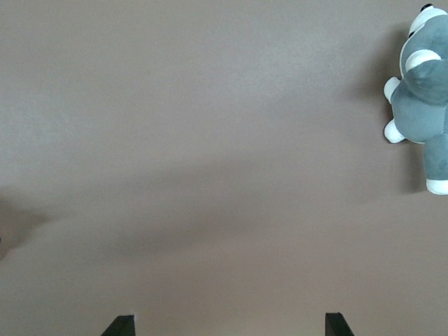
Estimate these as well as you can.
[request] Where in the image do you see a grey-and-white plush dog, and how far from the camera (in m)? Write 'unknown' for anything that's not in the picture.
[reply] 438,92, 0.441 m
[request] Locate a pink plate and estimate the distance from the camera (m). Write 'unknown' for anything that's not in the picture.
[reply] unknown
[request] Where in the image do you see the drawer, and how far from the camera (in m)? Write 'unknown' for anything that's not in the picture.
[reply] unknown
